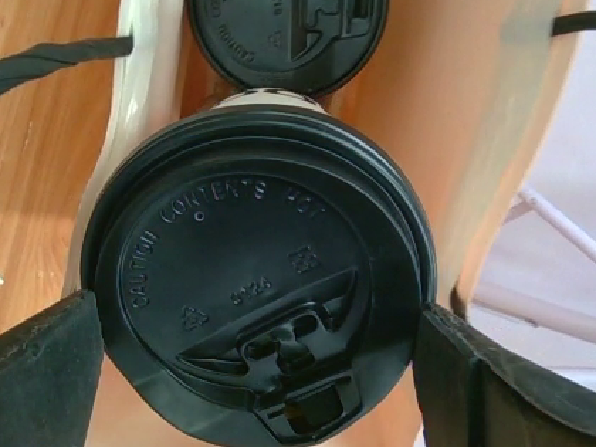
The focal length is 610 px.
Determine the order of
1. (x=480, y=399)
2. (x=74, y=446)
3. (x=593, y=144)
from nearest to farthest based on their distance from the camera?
1. (x=480, y=399)
2. (x=74, y=446)
3. (x=593, y=144)

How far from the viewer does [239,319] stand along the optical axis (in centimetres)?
14.0

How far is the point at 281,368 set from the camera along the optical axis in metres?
0.142

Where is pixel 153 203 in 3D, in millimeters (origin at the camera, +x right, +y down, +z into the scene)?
(-31, -4, 130)

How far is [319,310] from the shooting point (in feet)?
0.450

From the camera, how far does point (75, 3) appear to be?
1.097 feet

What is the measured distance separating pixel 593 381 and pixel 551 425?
46.7cm

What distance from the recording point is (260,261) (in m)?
0.135

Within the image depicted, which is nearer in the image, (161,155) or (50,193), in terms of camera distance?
(161,155)

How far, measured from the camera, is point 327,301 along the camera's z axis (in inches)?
5.41

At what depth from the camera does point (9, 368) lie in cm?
9.6

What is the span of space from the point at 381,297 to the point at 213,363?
43 mm

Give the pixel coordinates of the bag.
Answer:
(459, 80)

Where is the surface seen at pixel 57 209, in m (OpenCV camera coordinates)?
(-0.142, -0.008, 0.356)

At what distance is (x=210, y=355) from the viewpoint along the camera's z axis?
0.468 feet

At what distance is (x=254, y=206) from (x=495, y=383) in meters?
0.062

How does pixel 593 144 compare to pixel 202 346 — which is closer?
pixel 202 346
